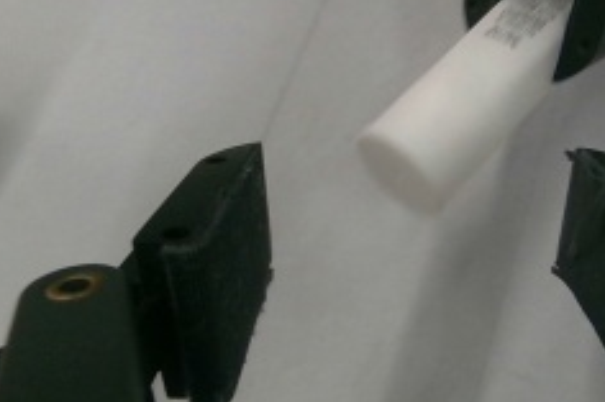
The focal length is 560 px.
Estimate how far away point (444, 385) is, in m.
0.15
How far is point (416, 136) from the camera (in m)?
0.12
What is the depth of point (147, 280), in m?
0.08
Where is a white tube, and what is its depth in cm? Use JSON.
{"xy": [467, 103], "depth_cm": 12.1}
